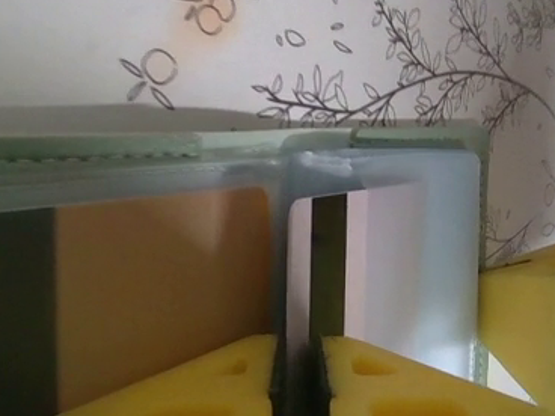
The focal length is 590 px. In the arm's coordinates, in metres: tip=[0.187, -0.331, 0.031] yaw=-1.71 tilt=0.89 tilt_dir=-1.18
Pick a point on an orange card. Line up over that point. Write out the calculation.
Orange card: pixel (157, 284)
Where the gripper would land: (271, 352)
Gap right in the picture: about -0.017 m
Gap up in the picture: about 0.015 m
Picture right, in the arm's axes = (cos(yaw), sin(yaw)) = (cos(-1.71), sin(-1.71)) = (-0.139, -0.990)
Picture up, in the arm's axes = (-sin(yaw), cos(yaw)) = (0.990, -0.139)
Move = gap right * picture right + gap up * picture up = -0.017 * (-0.139, -0.990) + 0.015 * (0.990, -0.139) = (0.017, 0.015) m
Goal = tip + move = (0.187, -0.331) + (0.017, 0.015) = (0.204, -0.316) m
Length of the move = sqrt(0.017^2 + 0.015^2) = 0.023 m
Lined up before moving (within 0.02 m)? 0.023 >= 0.02, so no
